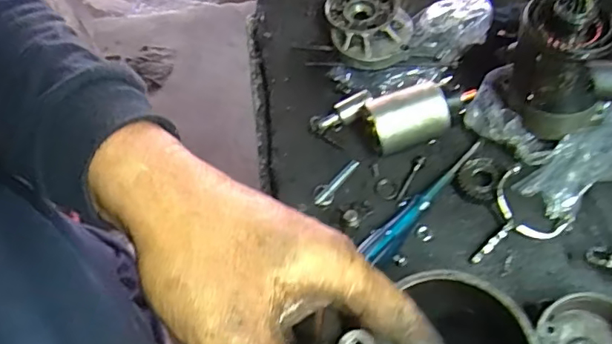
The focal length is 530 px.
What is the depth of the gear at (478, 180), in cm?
49.3
